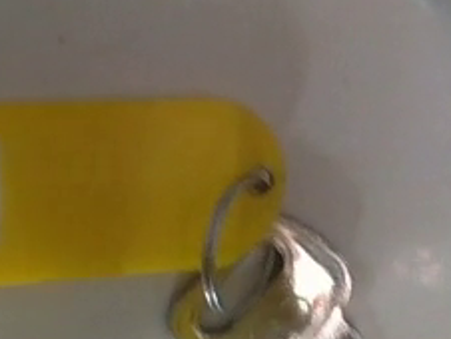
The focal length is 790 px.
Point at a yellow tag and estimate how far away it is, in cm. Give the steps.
Pixel: (32, 192)
Edges: (81, 102), (89, 275)
Size in the image = sqrt((89 - 81)^2 + (275 - 102)^2) = 173 px
Actual size: about 2.2 cm
Depth = focal length * actual size / size in the image = 790 * 2.2 / 173 = 10.0 cm
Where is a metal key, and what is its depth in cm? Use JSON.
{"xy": [290, 338], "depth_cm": 11.0}
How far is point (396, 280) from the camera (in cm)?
11.7
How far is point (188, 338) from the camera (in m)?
0.105
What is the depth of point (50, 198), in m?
0.095
